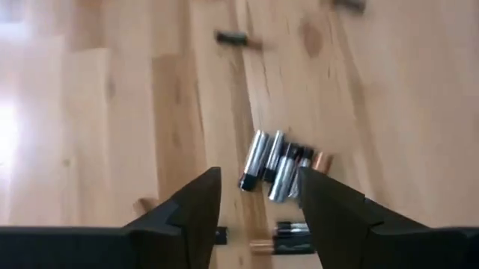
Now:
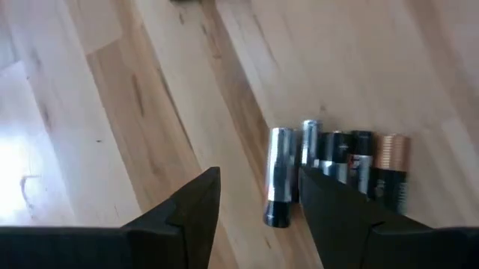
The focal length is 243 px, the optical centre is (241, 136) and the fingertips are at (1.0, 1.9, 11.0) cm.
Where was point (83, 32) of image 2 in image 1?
[154, 42]
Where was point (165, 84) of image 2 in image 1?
[197, 93]
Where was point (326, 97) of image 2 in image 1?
[292, 120]
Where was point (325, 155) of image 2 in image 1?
[284, 153]
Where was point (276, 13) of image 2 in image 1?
[276, 65]
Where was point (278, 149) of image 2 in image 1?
[257, 144]
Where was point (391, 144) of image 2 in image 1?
[321, 156]
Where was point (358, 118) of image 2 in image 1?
[307, 137]
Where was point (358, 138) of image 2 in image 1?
[304, 148]
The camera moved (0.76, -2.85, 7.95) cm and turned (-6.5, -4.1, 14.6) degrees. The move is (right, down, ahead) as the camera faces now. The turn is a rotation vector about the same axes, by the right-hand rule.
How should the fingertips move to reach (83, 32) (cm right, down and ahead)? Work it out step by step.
Same point in image 1: (154, 42)
Lens distortion: small
Corrected for the turn = (154, 42) rotated by (6.5, 4.1, -14.6) degrees = (145, 36)
Parallax in x = 145 - 83 = 62 px
Pixels from centre = 145 - 241 = -96 px
Depth = (focal length · move right - pixels from centre · move ahead) / parallax = (243 · 0.76 - (-96) · 7.95) / 62 = (184.68 - (-763.2)) / 62 = 947.88 / 62 = 15.3 cm
Right of the camera ≈ -10.1 cm
Down from the camera ≈ -6.7 cm
From the fingertips = (right, down, depth) - fingertips = (-10.1, -6.7, 15.3) - (1.0, 1.9, 11.0) = (-11.1, -8.6, 4.3) cm
Between the fingers? no
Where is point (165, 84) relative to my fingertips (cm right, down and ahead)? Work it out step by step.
Same point in image 1: (197, 93)
Lens distortion: small
Corrected for the turn = (197, 93) rotated by (6.5, 4.1, -14.6) degrees = (201, 75)
Parallax in x = 201 - 165 = 36 px
Pixels from centre = 201 - 241 = -40 px
Depth = (focal length · move right - pixels from centre · move ahead) / parallax = (243 · 0.76 - (-40) · 7.95) / 36 = (184.68 - (-318)) / 36 = 502.68 / 36 = 14.0 cm
Right of the camera = (x - centre x) · depth / focal length = (165 - 241) · 14.0 / 243 = -4.4 cm
Down from the camera = (y - centre y) · depth / focal length = (84 - 136) · 14.0 / 243 = -3.0 cm
From the fingertips = (right, down, depth) - fingertips = (-4.4, -3.0, 14.0) - (1.0, 1.9, 11.0) = (-5.4, -4.9, 3.0) cm
Between the fingers? no
